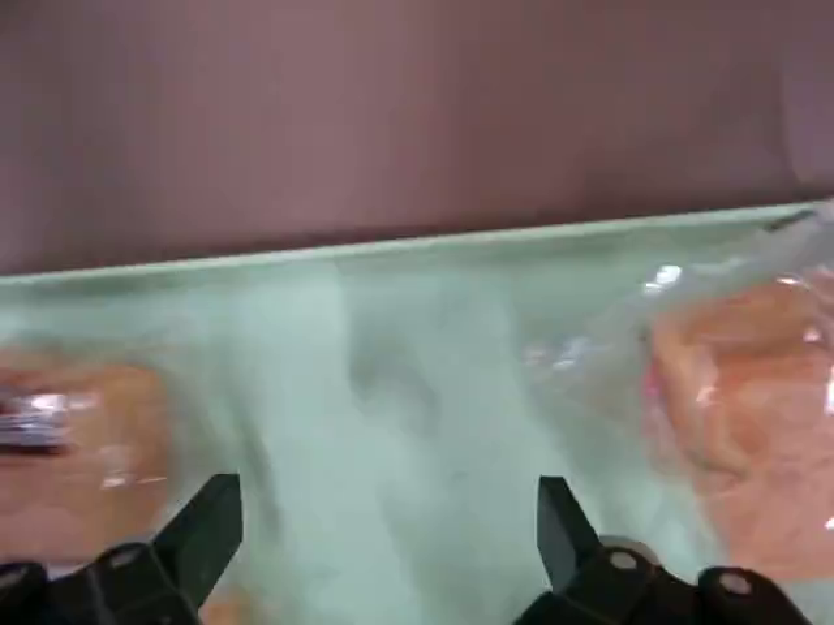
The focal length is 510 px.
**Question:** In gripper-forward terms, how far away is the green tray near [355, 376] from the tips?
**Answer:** 4.4 cm

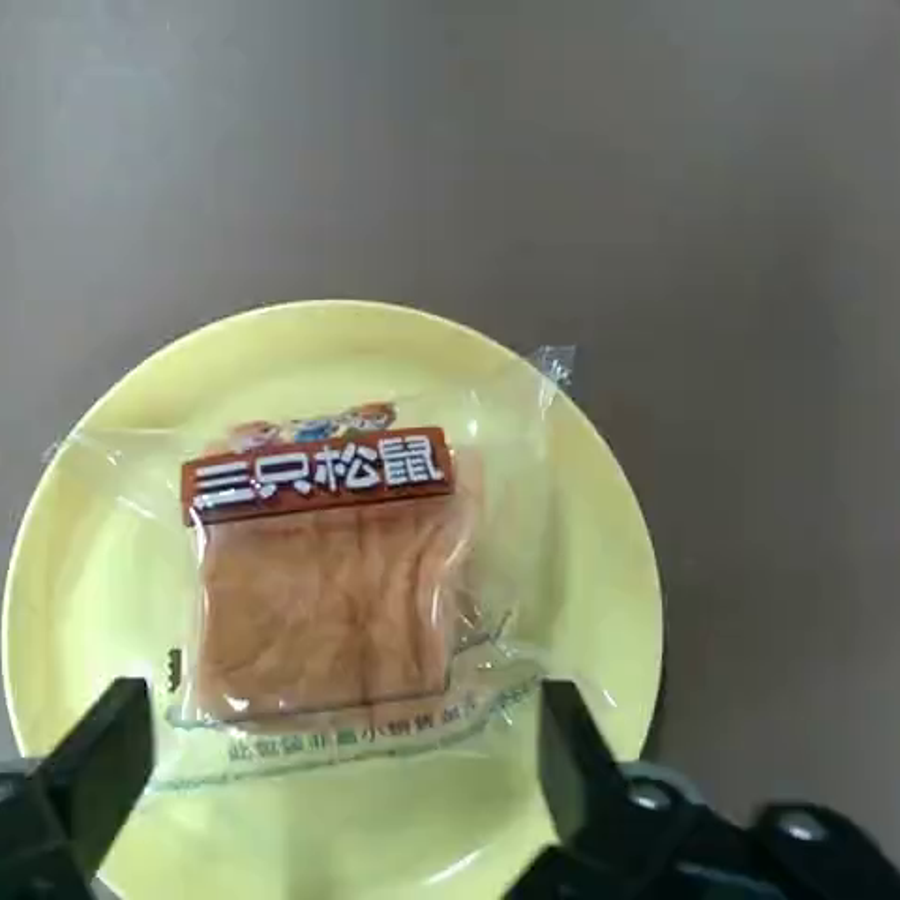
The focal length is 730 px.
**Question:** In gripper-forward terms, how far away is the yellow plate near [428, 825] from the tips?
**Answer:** 5.0 cm

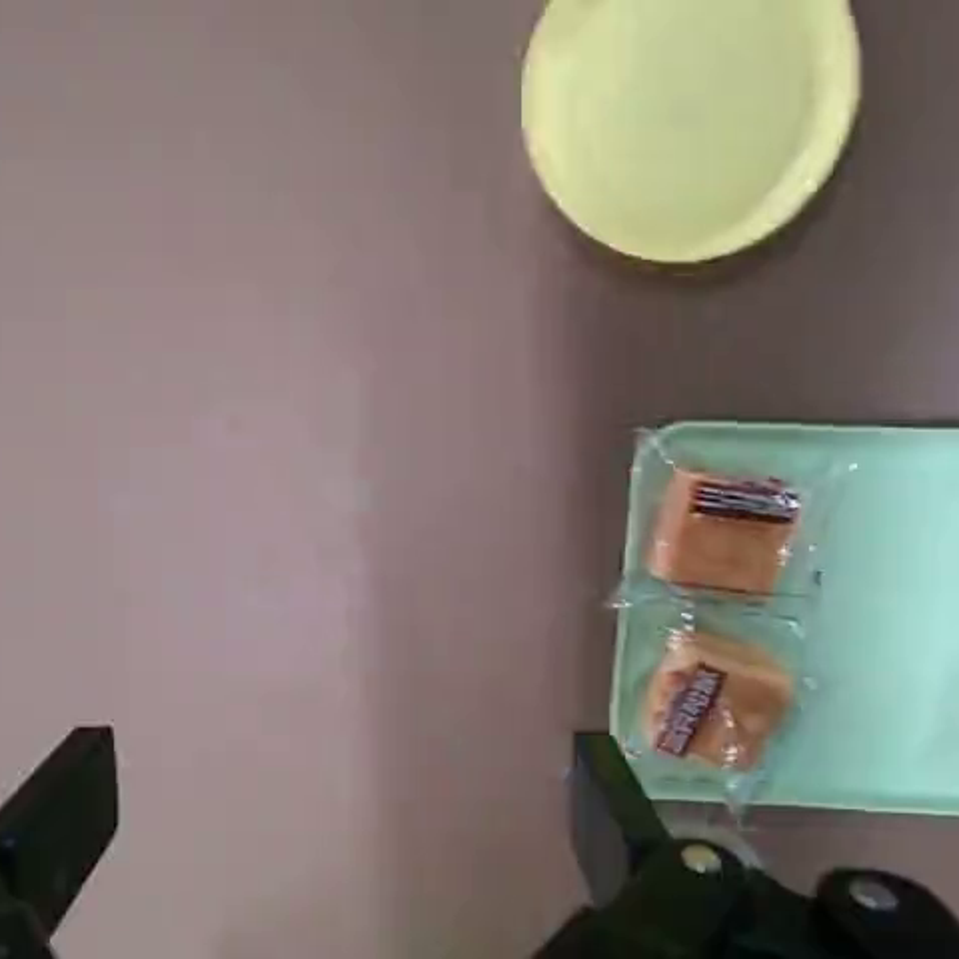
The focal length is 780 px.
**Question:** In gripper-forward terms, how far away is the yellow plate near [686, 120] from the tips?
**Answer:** 33.3 cm

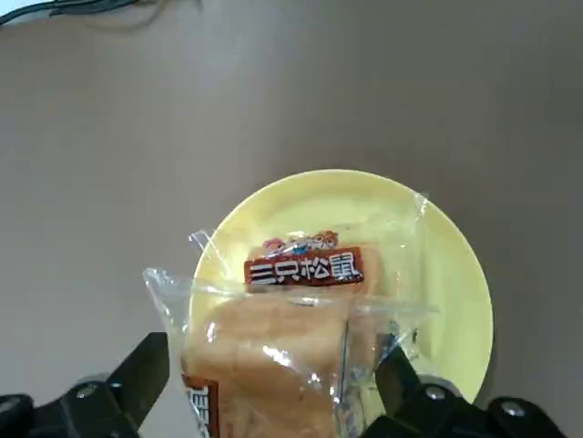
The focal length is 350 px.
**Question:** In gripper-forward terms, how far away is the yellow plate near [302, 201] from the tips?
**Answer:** 8.4 cm

